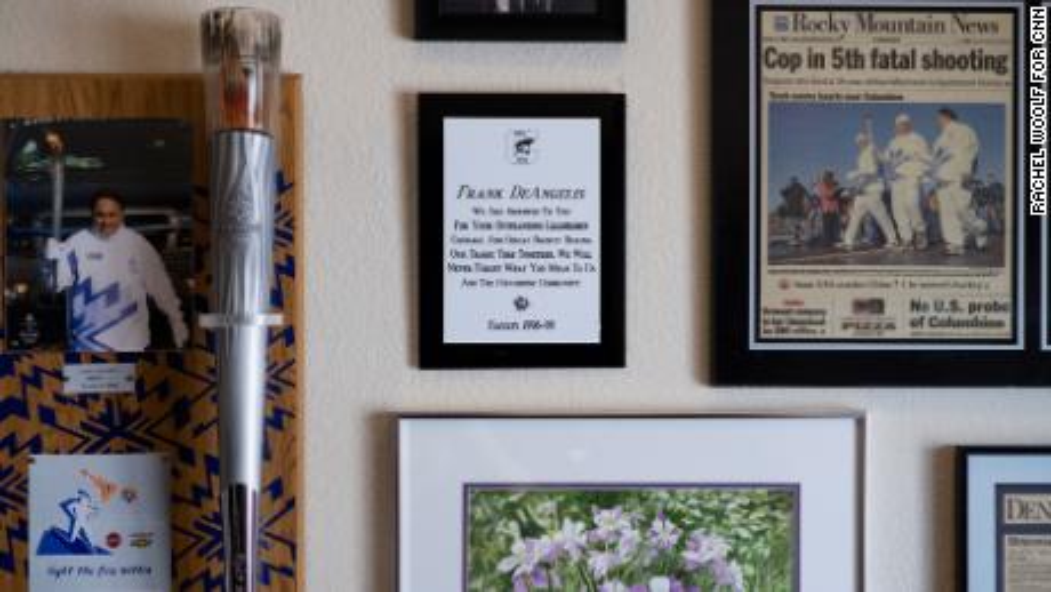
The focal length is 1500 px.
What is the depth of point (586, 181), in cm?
154.9
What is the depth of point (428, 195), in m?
1.542
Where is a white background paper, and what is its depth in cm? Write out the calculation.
Location: (501, 172)
Edge pixels: (524, 120), (524, 341)
Apparent size = 341 - 120 = 221 px
True size ≈ 22.9 cm
Distance = focal length × true size / apparent size = 1500 × 22.9 / 221 = 155.4 cm
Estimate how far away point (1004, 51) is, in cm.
156.1
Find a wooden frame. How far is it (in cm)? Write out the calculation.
Location: (437, 229)
Edge pixels: (519, 94), (522, 366)
Apparent size = √((522 - 519)² + (366 - 94)²) = 272 px
True size ≈ 28.1 cm
Distance = focal length × true size / apparent size = 1500 × 28.1 / 272 = 155.0 cm
